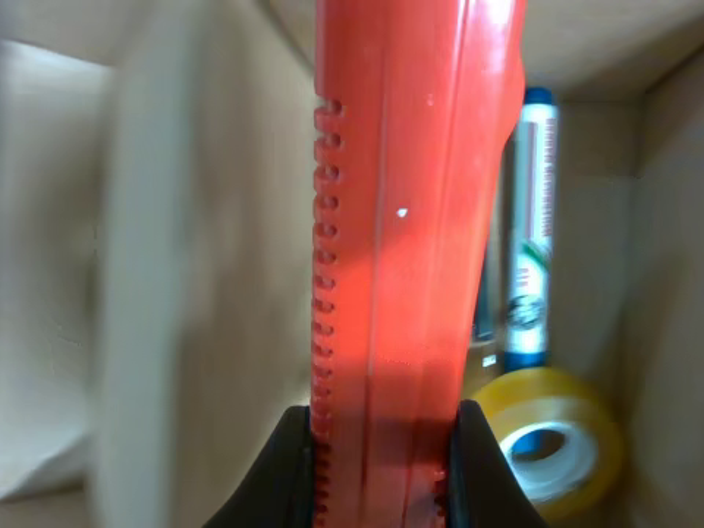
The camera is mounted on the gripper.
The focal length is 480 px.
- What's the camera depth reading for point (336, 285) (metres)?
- 0.068m.
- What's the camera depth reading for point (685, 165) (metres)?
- 0.154m.
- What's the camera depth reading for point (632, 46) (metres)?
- 0.152m.
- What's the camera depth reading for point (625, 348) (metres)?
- 0.182m.
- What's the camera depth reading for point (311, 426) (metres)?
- 0.077m.
